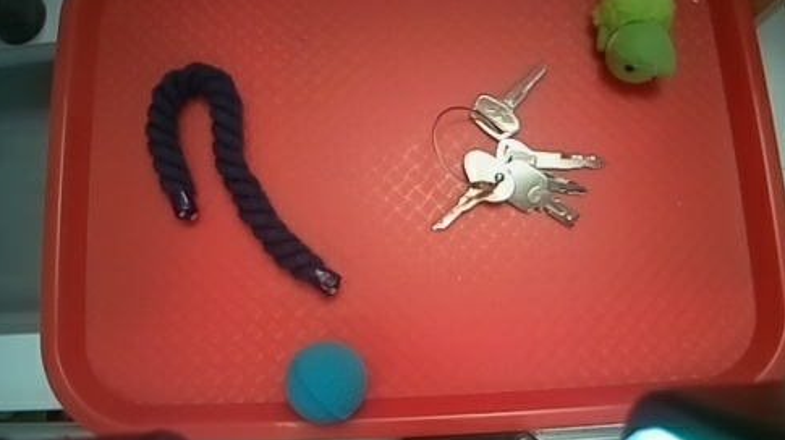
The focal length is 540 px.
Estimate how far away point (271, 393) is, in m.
0.305
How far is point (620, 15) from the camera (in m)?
0.314
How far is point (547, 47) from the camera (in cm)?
33.1
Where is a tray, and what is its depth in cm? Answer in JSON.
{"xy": [418, 416], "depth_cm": 28.9}
